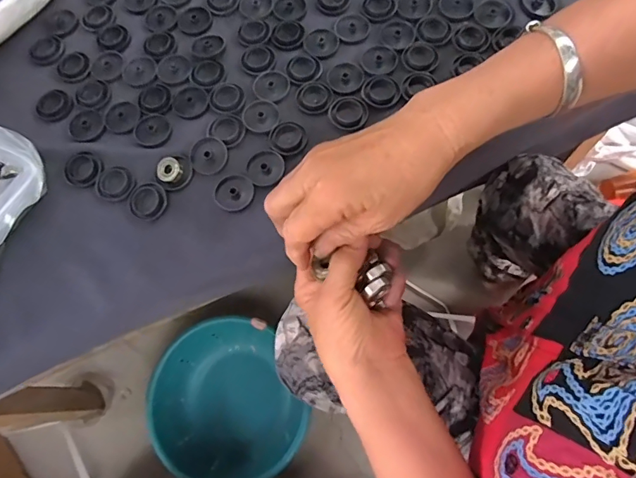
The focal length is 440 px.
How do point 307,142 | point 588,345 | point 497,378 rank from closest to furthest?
point 588,345 < point 497,378 < point 307,142

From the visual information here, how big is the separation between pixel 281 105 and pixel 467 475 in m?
0.33

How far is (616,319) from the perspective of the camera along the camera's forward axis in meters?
0.26

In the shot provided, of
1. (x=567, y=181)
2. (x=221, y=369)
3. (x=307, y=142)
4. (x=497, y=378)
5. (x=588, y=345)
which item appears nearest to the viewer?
(x=588, y=345)

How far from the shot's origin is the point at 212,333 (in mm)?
790

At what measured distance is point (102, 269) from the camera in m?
0.37

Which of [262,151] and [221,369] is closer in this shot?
[262,151]

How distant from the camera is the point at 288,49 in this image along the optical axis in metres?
0.43

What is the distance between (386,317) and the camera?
0.32m

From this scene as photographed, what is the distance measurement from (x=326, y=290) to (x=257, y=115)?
0.616 ft

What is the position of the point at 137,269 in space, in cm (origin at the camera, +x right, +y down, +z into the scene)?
(-14.9, 2.5, 36.7)

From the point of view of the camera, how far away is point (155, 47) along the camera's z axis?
438 mm

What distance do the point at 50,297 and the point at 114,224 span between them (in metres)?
0.08

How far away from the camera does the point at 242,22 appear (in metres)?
0.44

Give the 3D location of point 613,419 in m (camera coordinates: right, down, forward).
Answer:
(0.140, 0.085, 0.210)

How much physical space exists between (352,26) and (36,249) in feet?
1.15

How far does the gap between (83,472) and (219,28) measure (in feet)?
2.49

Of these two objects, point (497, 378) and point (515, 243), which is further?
point (515, 243)

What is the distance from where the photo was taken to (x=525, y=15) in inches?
16.44

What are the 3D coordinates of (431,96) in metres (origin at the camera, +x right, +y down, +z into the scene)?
(0.071, -0.089, 0.278)

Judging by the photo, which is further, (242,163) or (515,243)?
(515,243)

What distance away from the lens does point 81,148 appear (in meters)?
0.40

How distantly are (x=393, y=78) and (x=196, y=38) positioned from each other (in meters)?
0.20
